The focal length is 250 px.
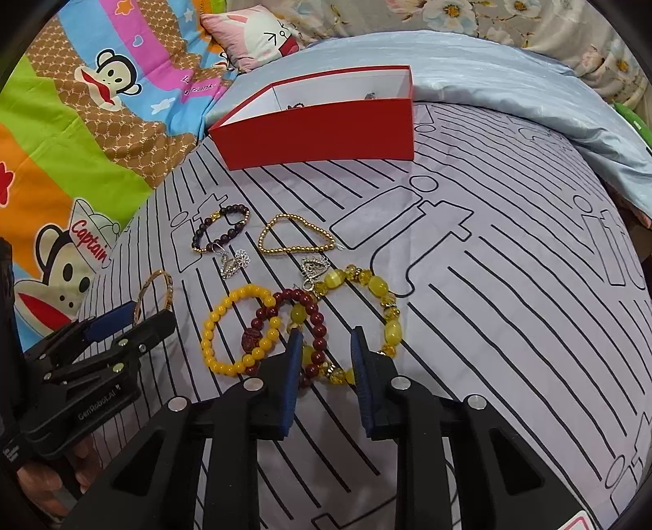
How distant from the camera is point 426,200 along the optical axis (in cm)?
18.5

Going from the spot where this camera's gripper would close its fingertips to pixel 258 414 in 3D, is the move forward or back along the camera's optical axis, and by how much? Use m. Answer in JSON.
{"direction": "back", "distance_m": 0.066}

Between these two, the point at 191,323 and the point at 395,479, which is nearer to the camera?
the point at 395,479

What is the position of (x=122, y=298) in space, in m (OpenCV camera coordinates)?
(-0.229, 0.027, 0.213)

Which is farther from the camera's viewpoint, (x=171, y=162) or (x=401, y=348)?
(x=171, y=162)

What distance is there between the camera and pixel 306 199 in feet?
0.709

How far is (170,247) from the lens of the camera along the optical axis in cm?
23.3

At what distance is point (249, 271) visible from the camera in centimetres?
18.7

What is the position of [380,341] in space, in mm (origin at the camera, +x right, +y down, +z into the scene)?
(30, 38, 138)

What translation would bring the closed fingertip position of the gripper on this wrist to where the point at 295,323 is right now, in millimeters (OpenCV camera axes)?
(-21, -7, 22)

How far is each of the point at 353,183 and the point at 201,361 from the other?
0.625 ft

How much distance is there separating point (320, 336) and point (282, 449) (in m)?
0.070

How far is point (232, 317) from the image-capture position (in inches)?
6.65

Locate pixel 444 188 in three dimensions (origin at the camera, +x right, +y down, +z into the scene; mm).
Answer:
(98, -72, 188)

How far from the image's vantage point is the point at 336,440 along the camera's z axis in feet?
0.368

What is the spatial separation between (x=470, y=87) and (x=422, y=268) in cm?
32.2

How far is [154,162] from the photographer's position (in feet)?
1.299

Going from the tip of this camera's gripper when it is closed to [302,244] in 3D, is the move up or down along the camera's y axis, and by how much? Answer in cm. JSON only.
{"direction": "up", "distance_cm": 5.9}

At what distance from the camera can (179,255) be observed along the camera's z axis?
0.221 metres

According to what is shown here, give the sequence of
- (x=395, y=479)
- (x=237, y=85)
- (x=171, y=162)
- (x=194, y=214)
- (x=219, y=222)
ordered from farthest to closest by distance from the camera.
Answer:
(x=237, y=85), (x=171, y=162), (x=194, y=214), (x=219, y=222), (x=395, y=479)

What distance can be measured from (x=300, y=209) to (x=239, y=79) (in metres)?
0.722

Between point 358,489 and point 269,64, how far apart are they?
104.5 centimetres

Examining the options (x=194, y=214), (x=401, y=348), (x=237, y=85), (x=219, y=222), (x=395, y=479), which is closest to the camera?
(x=395, y=479)

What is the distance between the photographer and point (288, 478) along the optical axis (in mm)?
103

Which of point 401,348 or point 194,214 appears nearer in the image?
point 401,348

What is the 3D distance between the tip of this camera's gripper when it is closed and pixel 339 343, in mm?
16

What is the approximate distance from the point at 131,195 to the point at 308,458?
46.5cm
